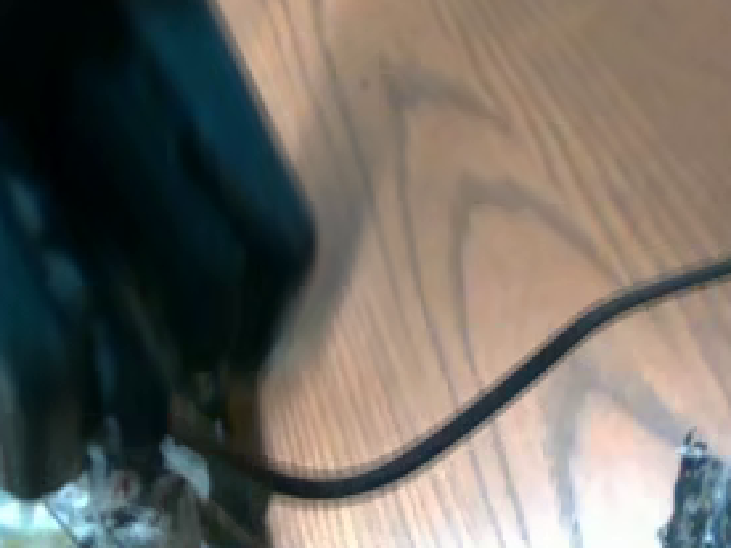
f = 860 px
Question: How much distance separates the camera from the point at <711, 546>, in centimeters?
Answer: 8.2 centimeters

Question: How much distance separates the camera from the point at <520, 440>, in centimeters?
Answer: 33.3 centimeters

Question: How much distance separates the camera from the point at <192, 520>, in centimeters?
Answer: 9.3 centimeters

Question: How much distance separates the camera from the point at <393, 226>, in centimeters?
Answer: 42.7 centimeters

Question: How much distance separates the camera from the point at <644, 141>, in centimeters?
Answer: 34.5 centimeters

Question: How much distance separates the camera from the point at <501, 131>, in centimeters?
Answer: 40.2 centimeters

